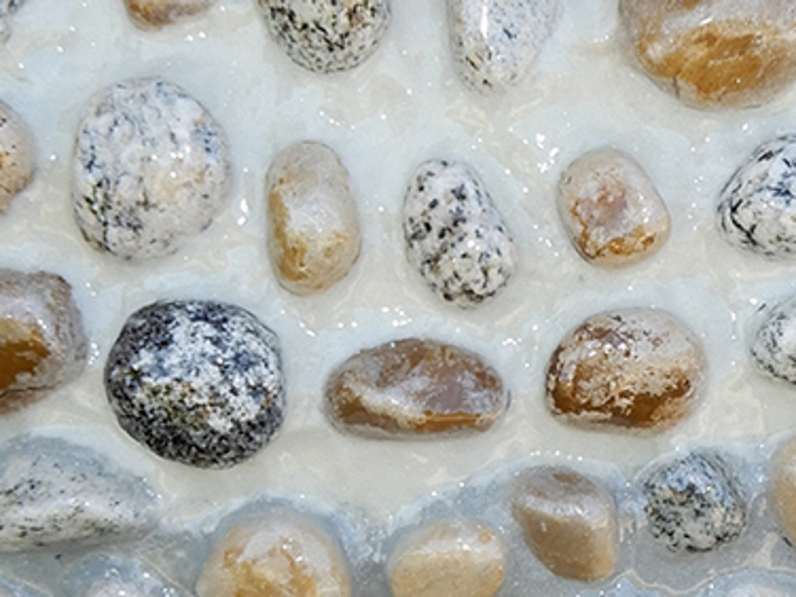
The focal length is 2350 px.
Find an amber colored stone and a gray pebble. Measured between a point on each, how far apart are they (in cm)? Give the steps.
Amber colored stone: at (415, 390), depth ≈ 47.2 cm
Gray pebble: at (788, 197), depth ≈ 47.1 cm
Difference in the image plane ≈ 8.4 cm
Depth difference = 47.2 − 47.1 = 0.1 cm
Distance = √(difference in the image plane² + depth difference²) = √(8.4² + 0.1²) = 8.4 cm
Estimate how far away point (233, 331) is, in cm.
46.8
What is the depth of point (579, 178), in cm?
47.0
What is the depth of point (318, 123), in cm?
46.9
